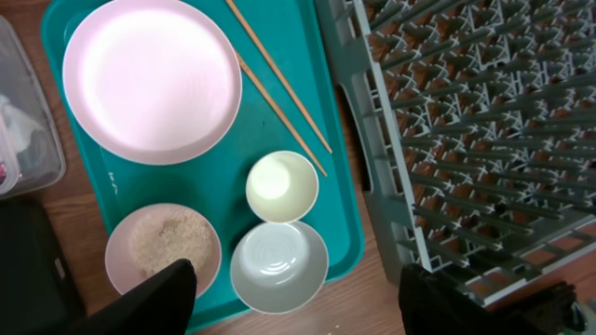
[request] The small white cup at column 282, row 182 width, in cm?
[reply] roughly 7.5 centimeters
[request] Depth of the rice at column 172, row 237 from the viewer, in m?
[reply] roughly 0.360 meters
